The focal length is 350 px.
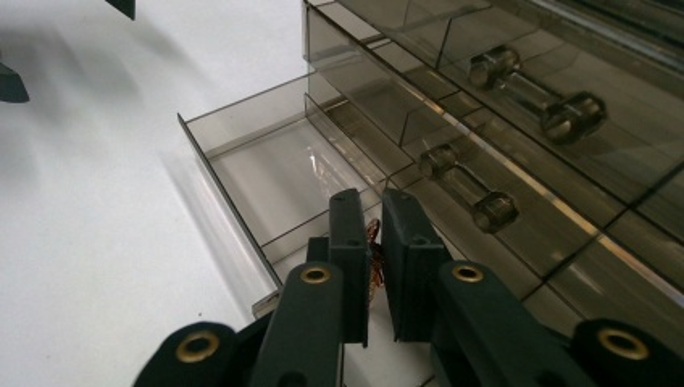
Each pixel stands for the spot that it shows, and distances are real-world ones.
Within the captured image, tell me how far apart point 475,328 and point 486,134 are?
0.241 ft

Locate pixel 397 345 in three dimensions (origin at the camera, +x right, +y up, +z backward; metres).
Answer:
(0.021, -0.058, -0.134)

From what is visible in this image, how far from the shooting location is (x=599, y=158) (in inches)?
3.53

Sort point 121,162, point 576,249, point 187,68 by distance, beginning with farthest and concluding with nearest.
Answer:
point 187,68
point 121,162
point 576,249

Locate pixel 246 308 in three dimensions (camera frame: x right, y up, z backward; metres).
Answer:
(-0.038, -0.046, -0.140)

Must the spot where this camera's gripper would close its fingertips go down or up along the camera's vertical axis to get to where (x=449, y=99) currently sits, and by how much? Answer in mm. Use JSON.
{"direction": "up", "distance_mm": 39}

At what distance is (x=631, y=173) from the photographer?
8.5 centimetres

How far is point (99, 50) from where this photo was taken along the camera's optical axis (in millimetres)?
244

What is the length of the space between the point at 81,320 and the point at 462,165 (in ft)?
0.505

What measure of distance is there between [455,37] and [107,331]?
161mm

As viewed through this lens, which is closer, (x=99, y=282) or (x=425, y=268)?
(x=425, y=268)

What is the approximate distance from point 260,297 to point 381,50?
0.111 metres

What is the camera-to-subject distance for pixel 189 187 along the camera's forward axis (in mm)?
175

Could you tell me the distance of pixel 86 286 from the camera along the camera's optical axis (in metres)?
0.142

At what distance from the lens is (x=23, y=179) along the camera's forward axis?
0.172m

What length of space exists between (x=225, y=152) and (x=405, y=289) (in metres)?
0.145

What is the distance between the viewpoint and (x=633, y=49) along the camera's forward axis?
7.5 cm

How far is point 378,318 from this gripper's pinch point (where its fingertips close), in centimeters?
4.2

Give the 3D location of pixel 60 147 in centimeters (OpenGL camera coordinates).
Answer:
(-15.1, 2.5, -18.7)

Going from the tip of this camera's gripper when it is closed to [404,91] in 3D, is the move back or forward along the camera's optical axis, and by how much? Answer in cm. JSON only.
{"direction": "forward", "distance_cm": 2.5}

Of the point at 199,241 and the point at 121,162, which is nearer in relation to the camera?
the point at 199,241

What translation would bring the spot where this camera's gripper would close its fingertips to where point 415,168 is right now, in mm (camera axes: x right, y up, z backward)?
(23, 17, -40)

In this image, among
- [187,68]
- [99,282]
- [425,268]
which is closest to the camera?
[425,268]

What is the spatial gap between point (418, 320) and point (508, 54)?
75mm

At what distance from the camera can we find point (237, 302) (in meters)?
0.141

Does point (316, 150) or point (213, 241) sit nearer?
point (213, 241)

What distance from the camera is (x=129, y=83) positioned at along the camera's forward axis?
22.4 centimetres
